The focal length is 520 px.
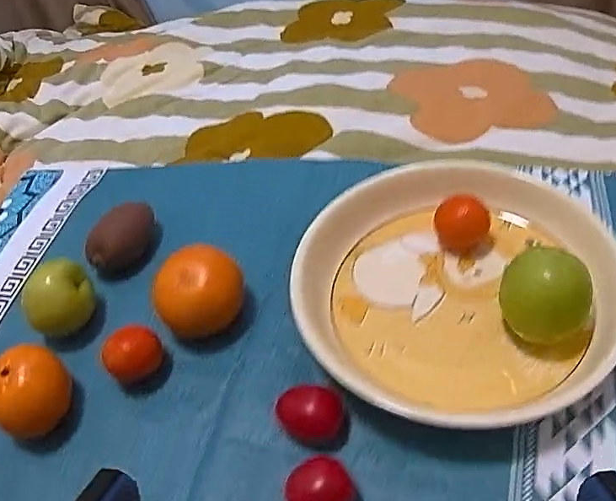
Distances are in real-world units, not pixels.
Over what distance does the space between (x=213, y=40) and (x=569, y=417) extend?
118.0cm

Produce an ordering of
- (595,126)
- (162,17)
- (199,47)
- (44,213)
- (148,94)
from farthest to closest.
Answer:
(162,17)
(199,47)
(148,94)
(595,126)
(44,213)

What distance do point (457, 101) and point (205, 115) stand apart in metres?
0.451

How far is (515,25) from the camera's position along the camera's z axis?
3.248ft

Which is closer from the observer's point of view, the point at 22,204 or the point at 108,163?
the point at 22,204

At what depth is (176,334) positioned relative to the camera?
32.7cm

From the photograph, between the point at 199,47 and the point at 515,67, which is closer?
the point at 515,67

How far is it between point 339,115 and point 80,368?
2.028 ft

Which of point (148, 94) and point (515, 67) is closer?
point (515, 67)

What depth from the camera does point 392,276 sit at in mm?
322

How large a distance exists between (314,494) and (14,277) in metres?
0.342

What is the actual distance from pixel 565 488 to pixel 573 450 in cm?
2.2

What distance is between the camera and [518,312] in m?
0.251

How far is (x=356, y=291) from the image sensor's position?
0.317 m

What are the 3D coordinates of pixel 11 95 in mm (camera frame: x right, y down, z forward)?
(-758, -419, 1133)

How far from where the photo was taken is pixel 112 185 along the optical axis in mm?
478

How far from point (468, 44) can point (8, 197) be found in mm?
862

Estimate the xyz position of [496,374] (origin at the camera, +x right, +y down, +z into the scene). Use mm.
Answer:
(101, 65, 259)

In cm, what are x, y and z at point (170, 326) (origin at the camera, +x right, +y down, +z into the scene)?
(-8.3, 4.4, 30.2)

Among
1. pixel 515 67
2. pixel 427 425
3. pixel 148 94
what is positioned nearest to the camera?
pixel 427 425

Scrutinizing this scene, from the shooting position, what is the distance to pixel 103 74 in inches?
44.60

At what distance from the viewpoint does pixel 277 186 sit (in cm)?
42.1

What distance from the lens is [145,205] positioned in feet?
1.285
